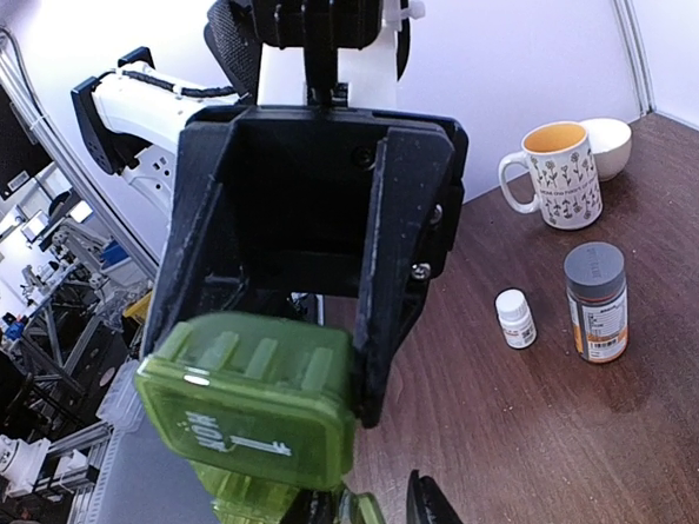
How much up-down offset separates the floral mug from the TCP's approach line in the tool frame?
0.03m up
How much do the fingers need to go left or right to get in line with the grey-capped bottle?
0.18m right
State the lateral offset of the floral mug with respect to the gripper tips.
0.23m right
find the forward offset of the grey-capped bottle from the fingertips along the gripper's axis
0.19m
